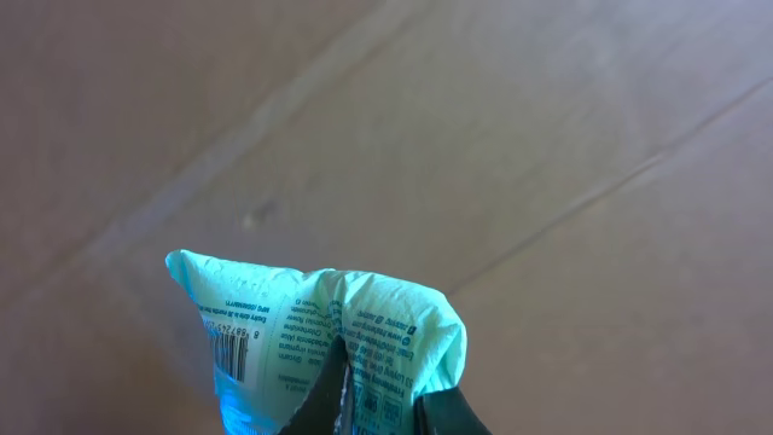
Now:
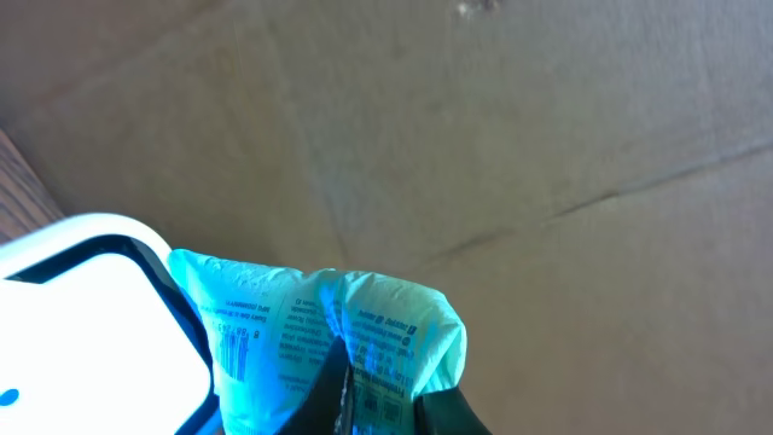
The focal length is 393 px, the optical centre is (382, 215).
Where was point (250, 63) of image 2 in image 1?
[105, 294]
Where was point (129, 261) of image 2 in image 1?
out of view
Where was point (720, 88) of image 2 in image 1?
[441, 238]
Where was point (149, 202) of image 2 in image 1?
[47, 418]
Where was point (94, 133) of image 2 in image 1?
out of view
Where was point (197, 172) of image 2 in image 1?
[83, 384]
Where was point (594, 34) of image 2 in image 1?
[342, 222]
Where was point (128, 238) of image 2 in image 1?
out of view
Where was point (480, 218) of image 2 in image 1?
hidden
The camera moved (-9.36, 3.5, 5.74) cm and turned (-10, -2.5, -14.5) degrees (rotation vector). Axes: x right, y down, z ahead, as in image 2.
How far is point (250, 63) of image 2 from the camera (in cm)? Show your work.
Match in image 1: (105, 294)
Lens distortion: small
With the camera's turn undone = (105, 294) rotated by (10, 2.5, 14.5) degrees = (129, 157)
Shift in x = 129 - 250 = -121 px
Pixels from centre = 129 - 382 = -253 px
Depth = (focal length * move right - pixels from centre * move ahead) / shift = (393 * (-9.36) - (-253) * 5.74) / (-121) = (-3678.48 - (-1452.22)) / (-121) = -2226.26 / (-121) = 18.4 cm
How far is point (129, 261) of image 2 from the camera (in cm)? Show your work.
Match in image 1: out of view, so can't triangulate
Estimated depth ~ 12.7 cm
